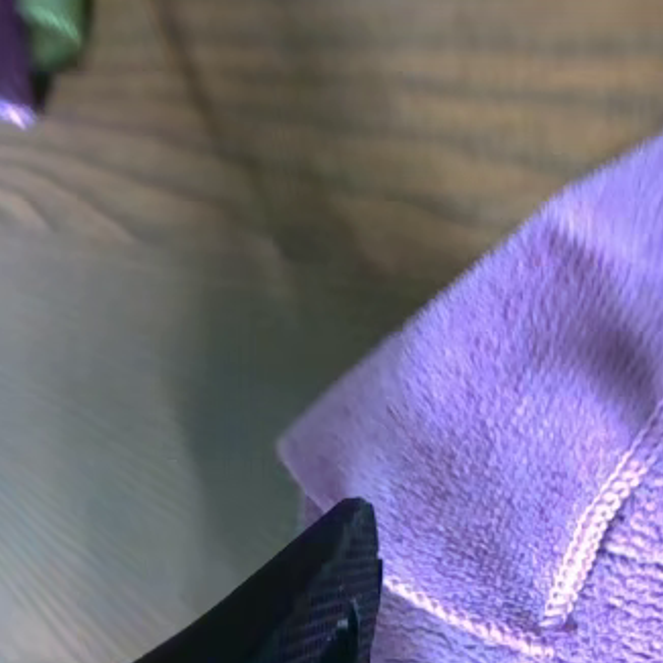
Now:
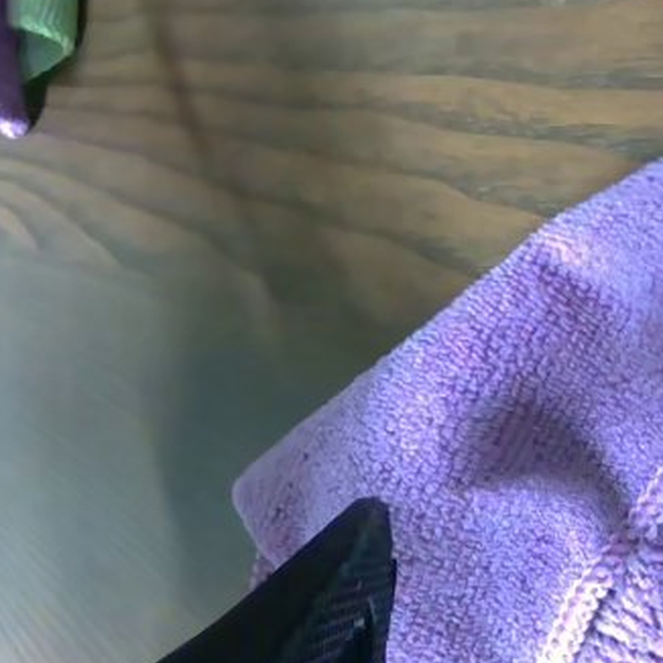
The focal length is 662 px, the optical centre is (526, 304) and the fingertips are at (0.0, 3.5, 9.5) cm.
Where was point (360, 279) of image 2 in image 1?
[369, 236]
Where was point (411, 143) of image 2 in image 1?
[414, 111]
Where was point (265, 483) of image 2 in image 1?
[310, 437]
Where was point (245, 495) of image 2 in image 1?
[290, 450]
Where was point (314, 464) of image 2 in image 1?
[355, 418]
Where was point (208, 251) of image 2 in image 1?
[221, 220]
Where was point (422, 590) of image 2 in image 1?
[453, 520]
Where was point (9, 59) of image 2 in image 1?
[18, 50]
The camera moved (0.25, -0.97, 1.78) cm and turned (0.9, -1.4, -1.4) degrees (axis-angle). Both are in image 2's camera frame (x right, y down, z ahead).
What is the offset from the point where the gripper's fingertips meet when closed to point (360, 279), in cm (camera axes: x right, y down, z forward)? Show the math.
In image 1: (369, 236)
Lens distortion: small
Without the rotation = (369, 236) rotated by (-0.9, 1.4, 1.4) degrees = (388, 243)
Parallax in y = 243 - 279 = -36 px
Pixels from centre = 243 - 304 = -61 px
Depth = (focal length * move down - pixels from centre * move ahead) / parallax = (662 * (-0.97) - (-61) * 1.78) / (-36) = (-642.14 - (-108.58)) / (-36) = -533.56 / (-36) = 14.8 cm
Right of the camera = (x - centre x) * depth / focal length = (360 - 526) * 14.8 / 662 = -3.7 cm
Down from the camera = (y - centre y) * depth / focal length = (279 - 304) * 14.8 / 662 = -0.6 cm
From the fingertips = (right, down, depth) - fingertips = (-3.7, -0.6, 14.8) - (0.0, 3.5, 9.5) = (-3.7, -4.1, 5.3) cm
Would closing now pinch that exact spot? no
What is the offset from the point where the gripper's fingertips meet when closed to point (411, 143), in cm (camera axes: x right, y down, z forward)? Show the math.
In image 1: (414, 111)
Lens distortion: small
Without the rotation = (414, 111) rotated by (-0.9, 1.4, 1.4) degrees = (436, 120)
Parallax in x = 436 - 411 = 25 px
Pixels from centre = 436 - 526 = -90 px
Depth = (focal length * move right - pixels from centre * move ahead) / parallax = (662 * 0.25 - (-90) * 1.78) / 25 = (165.5 - (-160.2)) / 25 = 325.7 / 25 = 13.0 cm
Right of the camera = (x - centre x) * depth / focal length = (411 - 526) * 13.0 / 662 = -2.3 cm
Down from the camera = (y - centre y) * depth / focal length = (143 - 304) * 13.0 / 662 = -3.2 cm
From the fingertips = (right, down, depth) - fingertips = (-2.3, -3.2, 13.0) - (0.0, 3.5, 9.5) = (-2.3, -6.7, 3.5) cm
Would closing now pinch that exact spot? no
